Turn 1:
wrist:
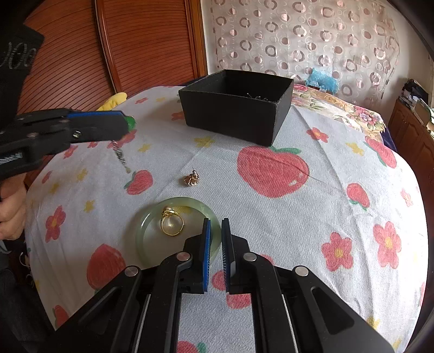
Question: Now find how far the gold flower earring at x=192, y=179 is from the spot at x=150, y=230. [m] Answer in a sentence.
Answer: The distance is about 0.061 metres.

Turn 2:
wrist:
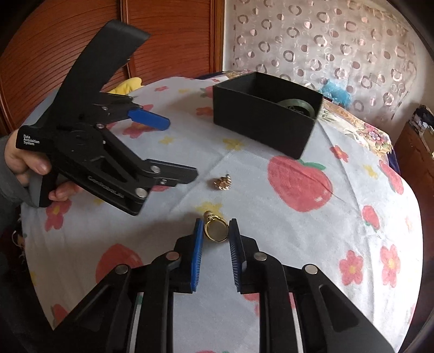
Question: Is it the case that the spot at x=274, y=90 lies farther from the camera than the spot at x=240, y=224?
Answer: Yes.

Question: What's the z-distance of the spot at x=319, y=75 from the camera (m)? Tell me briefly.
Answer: Depth: 1.306 metres.

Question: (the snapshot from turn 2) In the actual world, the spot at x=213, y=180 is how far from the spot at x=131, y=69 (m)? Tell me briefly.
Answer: roughly 0.880 metres

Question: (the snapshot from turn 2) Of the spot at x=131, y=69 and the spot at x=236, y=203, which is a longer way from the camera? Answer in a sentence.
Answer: That's the spot at x=131, y=69.

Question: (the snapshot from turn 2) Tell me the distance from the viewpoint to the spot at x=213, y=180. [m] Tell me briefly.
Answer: Close to 0.160 metres.

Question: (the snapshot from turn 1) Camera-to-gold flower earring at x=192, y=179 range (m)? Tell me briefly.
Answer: Around 0.158 metres.

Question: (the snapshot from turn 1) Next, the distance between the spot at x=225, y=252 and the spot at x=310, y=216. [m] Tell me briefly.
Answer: Roughly 0.088 metres.

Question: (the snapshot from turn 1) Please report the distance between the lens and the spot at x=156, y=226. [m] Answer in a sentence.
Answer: The spot at x=156, y=226 sits about 0.133 metres away.

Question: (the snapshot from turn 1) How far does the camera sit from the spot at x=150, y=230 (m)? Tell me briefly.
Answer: Looks like 0.131 metres.

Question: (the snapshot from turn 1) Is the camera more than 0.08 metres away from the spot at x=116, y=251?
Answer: Yes.

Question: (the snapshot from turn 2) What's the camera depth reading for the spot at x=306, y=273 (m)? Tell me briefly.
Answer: Roughly 0.057 metres.

